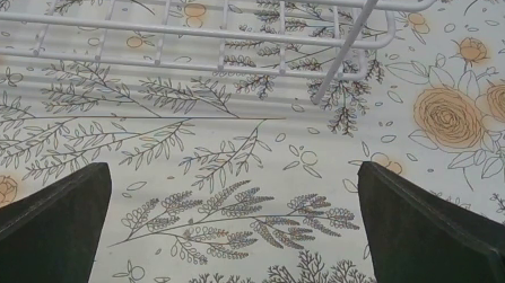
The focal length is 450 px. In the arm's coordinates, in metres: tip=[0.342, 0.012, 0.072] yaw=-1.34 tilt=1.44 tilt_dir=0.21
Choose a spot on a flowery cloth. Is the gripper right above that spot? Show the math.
Flowery cloth: at (232, 268)
Where the gripper would land: (222, 230)
Error right in the picture ~ 0.005 m
Error up in the picture ~ -0.017 m
Picture right, in the arm's axes = (cos(yaw), sin(yaw)) = (cos(-1.34), sin(-1.34)) = (0.229, -0.973)
Picture up, in the arm's axes = (-sin(yaw), cos(yaw)) = (0.973, 0.229)
Move = error right * picture right + error up * picture up = 0.005 * (0.229, -0.973) + (-0.017) * (0.973, 0.229) = (-0.015, -0.009) m
Goal = tip + move = (0.342, 0.012) + (-0.015, -0.009) = (0.327, 0.003) m
Distance to move = sqrt((-0.015)**2 + (-0.009)**2) = 0.017 m
Lined up (within 0.02 m)? 0.017 < 0.02, so yes
